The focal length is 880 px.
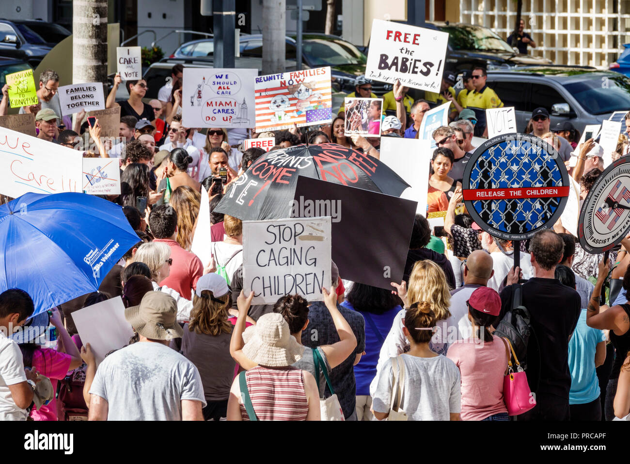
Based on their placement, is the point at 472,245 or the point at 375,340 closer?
the point at 375,340

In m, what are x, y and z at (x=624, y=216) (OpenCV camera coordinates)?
(1.83, -0.09, 5.18)

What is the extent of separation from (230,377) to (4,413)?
3.75 ft

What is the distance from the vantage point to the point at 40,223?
15.8 feet

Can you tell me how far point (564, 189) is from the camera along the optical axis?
5215 millimetres

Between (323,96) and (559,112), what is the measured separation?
5101 mm

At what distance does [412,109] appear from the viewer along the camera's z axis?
34.5 ft

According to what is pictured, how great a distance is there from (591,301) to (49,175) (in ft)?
12.2

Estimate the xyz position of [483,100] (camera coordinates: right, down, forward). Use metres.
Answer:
(2.27, -1.76, 11.79)

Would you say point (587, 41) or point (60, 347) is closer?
point (60, 347)

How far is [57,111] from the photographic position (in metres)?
11.3

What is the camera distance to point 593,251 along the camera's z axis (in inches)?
200

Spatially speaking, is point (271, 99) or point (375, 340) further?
point (271, 99)

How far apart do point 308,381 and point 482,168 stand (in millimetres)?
2038

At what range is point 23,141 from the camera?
241 inches

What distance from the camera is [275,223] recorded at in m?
4.40

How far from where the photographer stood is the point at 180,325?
4.80 meters

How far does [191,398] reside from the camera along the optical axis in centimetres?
379

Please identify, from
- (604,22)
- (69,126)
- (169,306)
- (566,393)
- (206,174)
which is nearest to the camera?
(169,306)

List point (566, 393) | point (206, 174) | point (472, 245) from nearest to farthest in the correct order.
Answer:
point (566, 393) → point (472, 245) → point (206, 174)

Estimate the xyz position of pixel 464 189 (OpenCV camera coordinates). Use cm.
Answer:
(88, -25, 514)

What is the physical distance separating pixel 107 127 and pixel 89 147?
297 millimetres

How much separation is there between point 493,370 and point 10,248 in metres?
2.59
